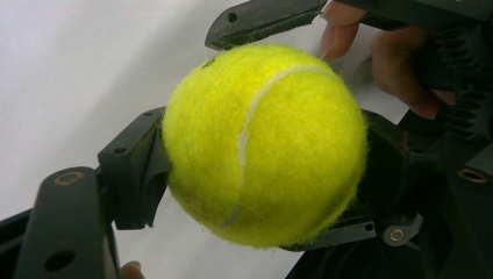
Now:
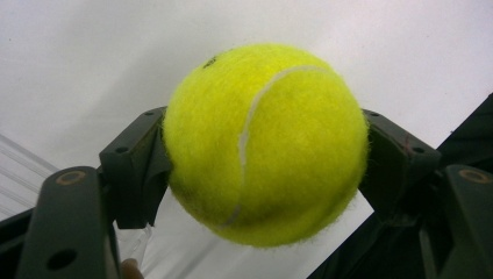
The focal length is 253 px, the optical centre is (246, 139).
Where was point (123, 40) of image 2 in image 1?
[12, 139]
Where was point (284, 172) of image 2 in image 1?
moved
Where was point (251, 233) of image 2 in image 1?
on the gripper
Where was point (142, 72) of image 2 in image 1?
[37, 166]
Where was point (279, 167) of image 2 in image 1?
moved
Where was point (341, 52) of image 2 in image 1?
hidden
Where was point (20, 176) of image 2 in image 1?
out of view
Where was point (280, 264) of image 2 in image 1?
out of view
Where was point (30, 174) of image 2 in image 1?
out of view
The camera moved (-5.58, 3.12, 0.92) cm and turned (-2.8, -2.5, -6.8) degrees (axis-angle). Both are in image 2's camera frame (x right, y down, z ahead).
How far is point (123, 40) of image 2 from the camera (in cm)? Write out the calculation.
Same point in image 1: (12, 139)
Lens distortion: small
With the camera's turn undone = (12, 139) rotated by (2.8, 2.5, 6.8) degrees = (33, 101)
Parallax in x = 33 - 123 = -90 px
Pixels from centre = 33 - 246 = -213 px
Depth = (focal length · move right - pixels from centre · move ahead) / parallax = (253 · (-5.58) - (-213) · 0.92) / (-90) = (-1411.74 - (-195.96)) / (-90) = -1215.78 / (-90) = 13.5 cm
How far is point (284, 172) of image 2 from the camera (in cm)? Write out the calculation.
Same point in image 1: it moved, so can't triangulate
Depth ≈ 7.1 cm
